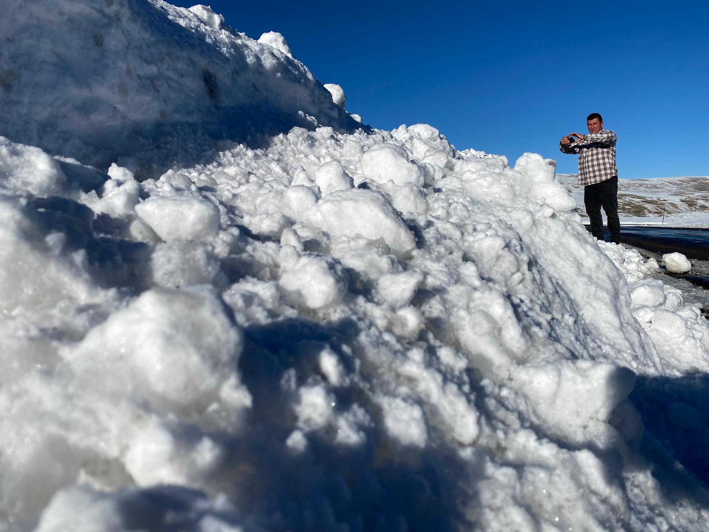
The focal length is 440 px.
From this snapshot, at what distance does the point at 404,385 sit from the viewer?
4.90ft

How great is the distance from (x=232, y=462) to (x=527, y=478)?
0.91m

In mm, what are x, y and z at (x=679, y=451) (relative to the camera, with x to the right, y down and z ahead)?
(1518, 867, 2072)

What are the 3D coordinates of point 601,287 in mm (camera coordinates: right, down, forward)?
(1777, 158, 3188)

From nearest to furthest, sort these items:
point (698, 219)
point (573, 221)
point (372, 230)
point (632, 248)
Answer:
point (372, 230) → point (573, 221) → point (632, 248) → point (698, 219)

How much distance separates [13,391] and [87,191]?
3.64 ft

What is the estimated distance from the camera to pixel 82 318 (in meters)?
1.22

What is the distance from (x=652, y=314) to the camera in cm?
341

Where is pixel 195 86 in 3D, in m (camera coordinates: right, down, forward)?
(-1.22, -1.38, 3.42)

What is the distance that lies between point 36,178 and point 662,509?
2.67m

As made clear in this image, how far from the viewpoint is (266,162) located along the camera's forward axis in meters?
3.44

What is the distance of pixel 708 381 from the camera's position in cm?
277

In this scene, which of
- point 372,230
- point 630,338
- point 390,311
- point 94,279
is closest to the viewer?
point 94,279

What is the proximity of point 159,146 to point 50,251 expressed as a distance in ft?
6.34

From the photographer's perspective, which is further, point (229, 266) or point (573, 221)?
point (573, 221)

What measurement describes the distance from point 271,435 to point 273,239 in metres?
1.14

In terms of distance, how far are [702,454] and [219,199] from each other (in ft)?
8.98

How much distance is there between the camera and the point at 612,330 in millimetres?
2863

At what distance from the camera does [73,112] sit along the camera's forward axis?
9.00 ft

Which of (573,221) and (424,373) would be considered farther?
(573,221)

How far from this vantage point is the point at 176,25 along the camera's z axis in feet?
11.3

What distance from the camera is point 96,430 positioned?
1010mm

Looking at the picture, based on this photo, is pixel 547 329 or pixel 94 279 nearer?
pixel 94 279
